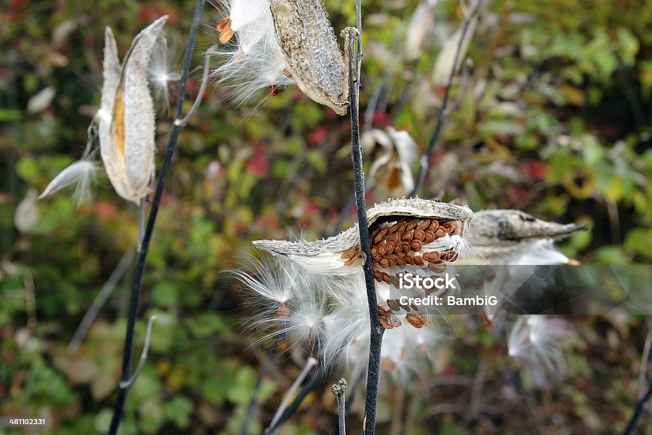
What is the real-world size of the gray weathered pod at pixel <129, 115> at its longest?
approximately 3.5 inches

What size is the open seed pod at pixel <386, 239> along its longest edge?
approximately 3.6 inches

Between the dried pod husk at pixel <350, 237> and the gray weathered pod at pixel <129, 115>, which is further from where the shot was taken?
the gray weathered pod

